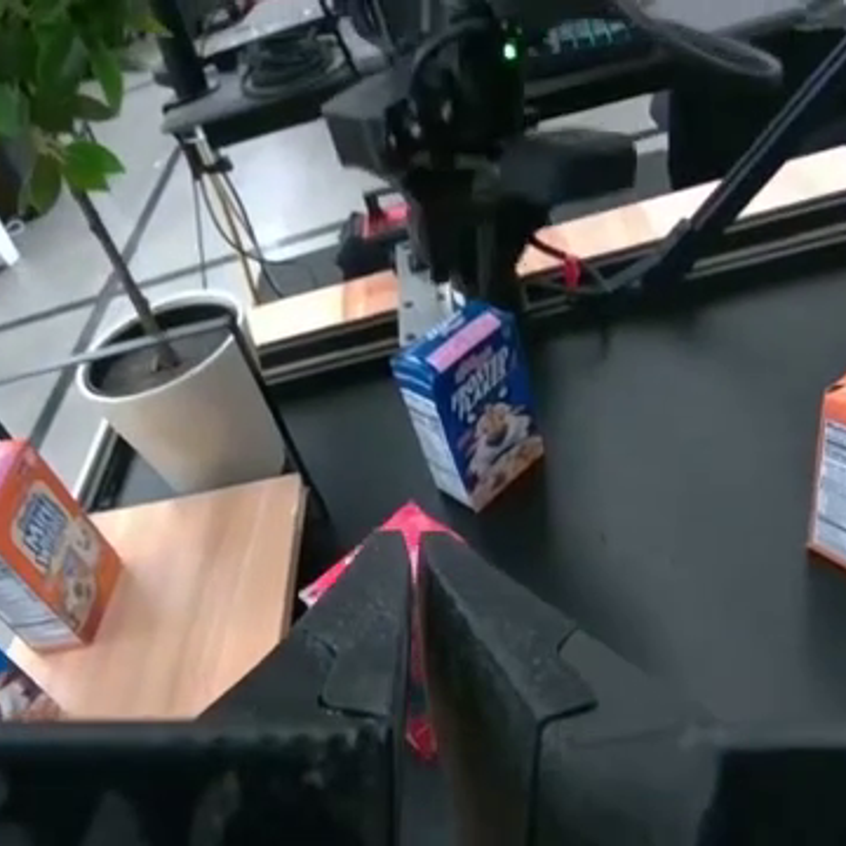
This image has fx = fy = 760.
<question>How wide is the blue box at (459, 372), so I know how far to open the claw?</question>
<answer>About 79 mm</answer>
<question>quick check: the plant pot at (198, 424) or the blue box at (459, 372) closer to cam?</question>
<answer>The blue box</answer>
